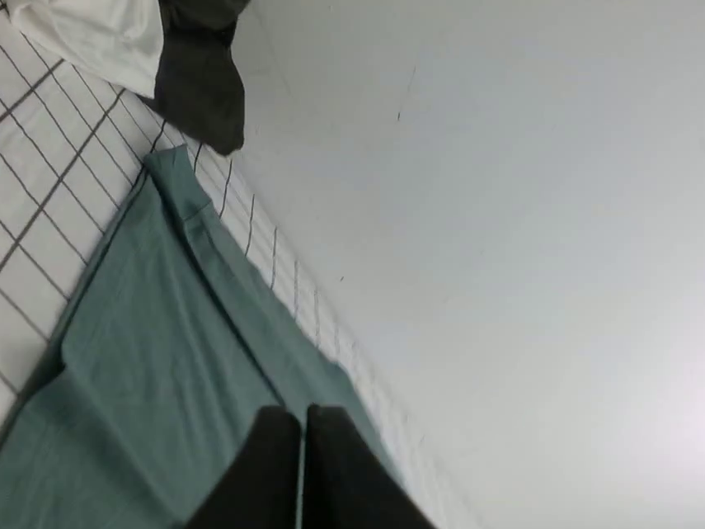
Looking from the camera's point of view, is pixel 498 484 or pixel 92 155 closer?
pixel 92 155

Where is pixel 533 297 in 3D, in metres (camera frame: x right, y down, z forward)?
(0.215, 0.040, 0.915)

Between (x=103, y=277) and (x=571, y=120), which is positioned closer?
(x=103, y=277)

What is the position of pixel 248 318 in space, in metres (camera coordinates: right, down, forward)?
(-0.084, 0.044, 0.600)

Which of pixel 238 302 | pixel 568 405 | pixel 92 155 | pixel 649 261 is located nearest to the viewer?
pixel 92 155

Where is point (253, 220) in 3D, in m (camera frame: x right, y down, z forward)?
(-0.104, -0.046, 0.774)

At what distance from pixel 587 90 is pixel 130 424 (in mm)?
588

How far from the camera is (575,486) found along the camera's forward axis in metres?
1.089

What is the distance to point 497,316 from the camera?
0.929m

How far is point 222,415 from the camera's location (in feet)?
1.621

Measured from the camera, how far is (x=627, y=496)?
109.7 centimetres

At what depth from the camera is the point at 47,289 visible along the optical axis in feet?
1.241

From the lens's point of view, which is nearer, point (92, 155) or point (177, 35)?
point (92, 155)

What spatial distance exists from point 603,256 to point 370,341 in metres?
0.290

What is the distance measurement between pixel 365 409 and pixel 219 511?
0.774m

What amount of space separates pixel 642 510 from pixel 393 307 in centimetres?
51.4

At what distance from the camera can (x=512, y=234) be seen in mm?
869

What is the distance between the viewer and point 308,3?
2.383 ft

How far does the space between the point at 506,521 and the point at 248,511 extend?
1135 mm

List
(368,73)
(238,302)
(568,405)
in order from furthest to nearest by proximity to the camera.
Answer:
(568,405) > (368,73) > (238,302)

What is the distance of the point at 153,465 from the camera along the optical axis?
392mm

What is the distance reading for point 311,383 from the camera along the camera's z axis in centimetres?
68.0

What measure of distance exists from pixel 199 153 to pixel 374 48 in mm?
205
